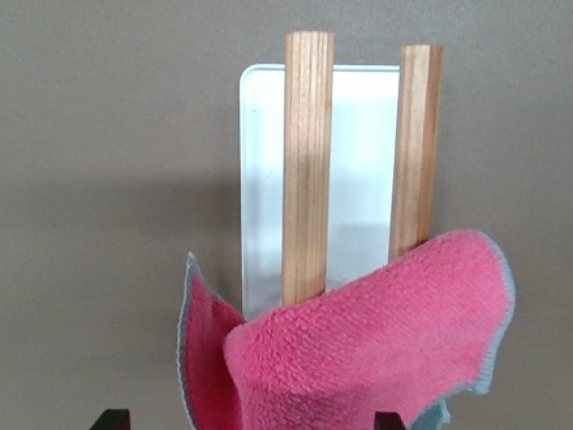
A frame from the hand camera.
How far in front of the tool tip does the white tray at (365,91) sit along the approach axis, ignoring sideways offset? about 0.118m
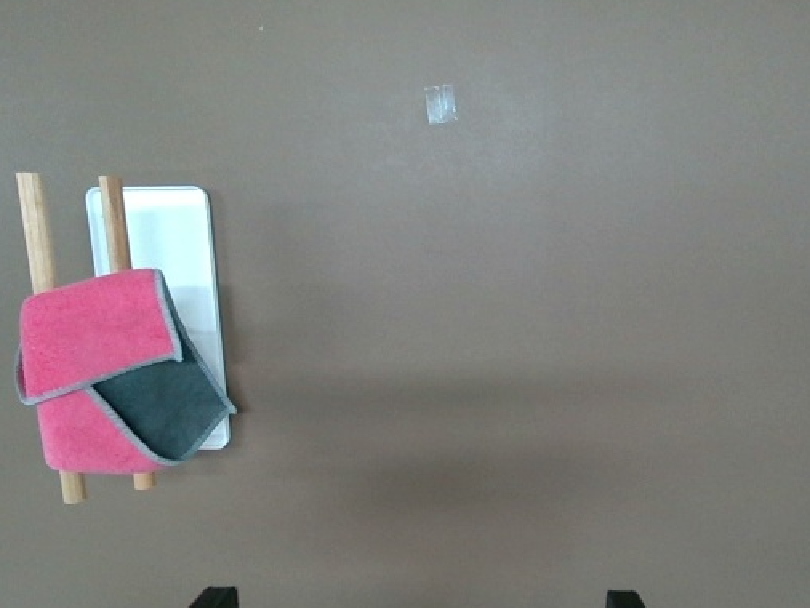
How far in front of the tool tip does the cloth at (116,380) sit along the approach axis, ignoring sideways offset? about 0.298m
